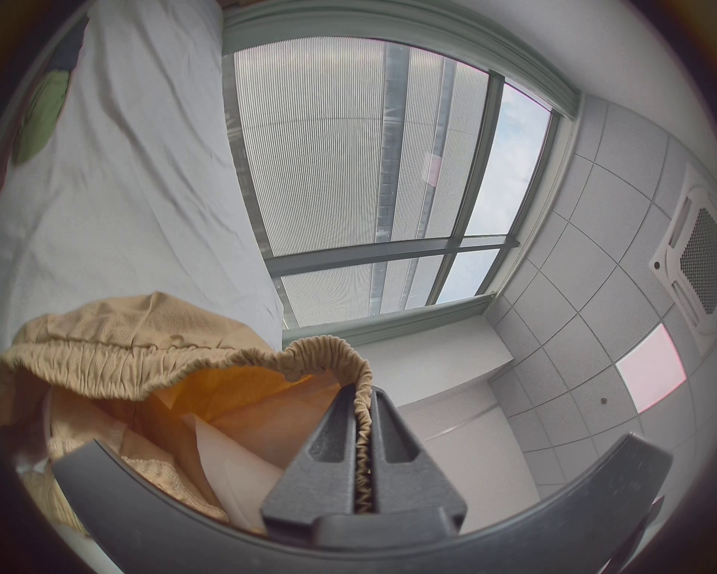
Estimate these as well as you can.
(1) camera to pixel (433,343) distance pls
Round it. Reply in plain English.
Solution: The estimated depth of pixel (433,343) from the camera is 7 ft.
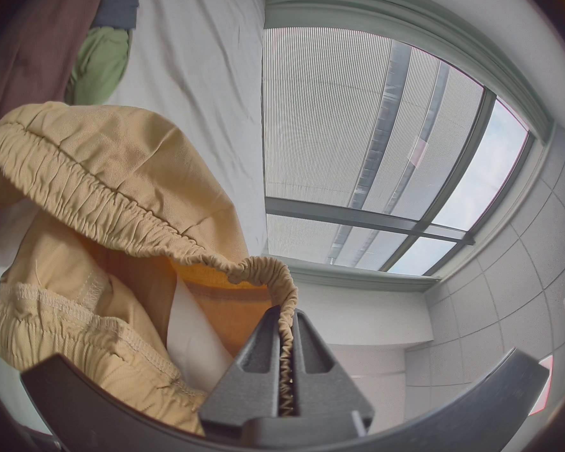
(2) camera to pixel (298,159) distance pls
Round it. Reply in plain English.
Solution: The estimated depth of pixel (298,159) from the camera is 4 ft.
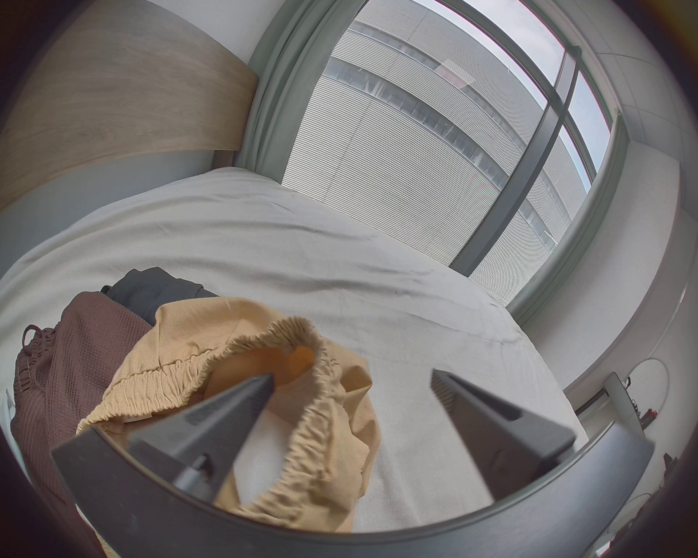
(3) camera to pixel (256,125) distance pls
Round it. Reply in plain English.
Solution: The estimated depth of pixel (256,125) from the camera is 2 ft.
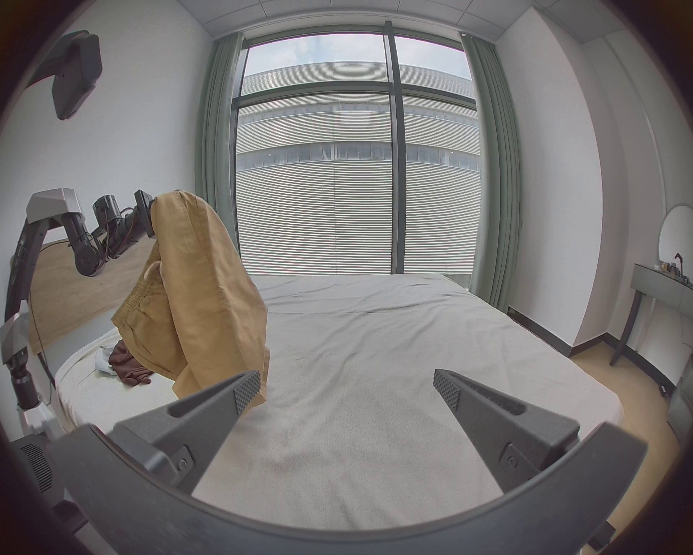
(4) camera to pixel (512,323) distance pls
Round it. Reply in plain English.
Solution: The estimated depth of pixel (512,323) from the camera is 2 ft.
